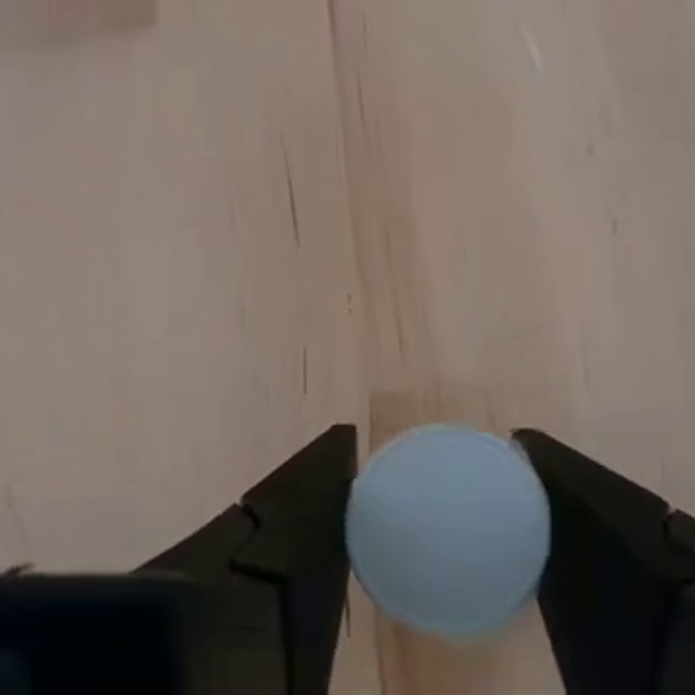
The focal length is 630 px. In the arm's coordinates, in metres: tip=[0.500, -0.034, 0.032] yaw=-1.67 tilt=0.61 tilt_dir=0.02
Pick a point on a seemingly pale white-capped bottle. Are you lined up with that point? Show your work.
Seemingly pale white-capped bottle: at (446, 535)
Going straight down, the gripper lands at: (447, 462)
Gap right in the image ≈ 0.000 m
Gap up in the image ≈ -0.012 m
Image right, in the arm's axes = (cos(yaw), sin(yaw)) = (cos(-1.67), sin(-1.67)) = (-0.099, -0.995)
Image up, in the arm's axes = (-sin(yaw), cos(yaw)) = (0.995, -0.099)
Move = gap right × image right + gap up × image up = 0.000 × (-0.099, -0.995) + (-0.012) × (0.995, -0.099) = (-0.012, 0.001) m
Goal = tip + move = (0.500, -0.034) + (-0.012, 0.001) = (0.488, -0.033) m
Length of the move = √((-0.012)² + 0.001²) = 0.012 m
Lined up (within 0.02 m)? 0.012 < 0.02, so yes
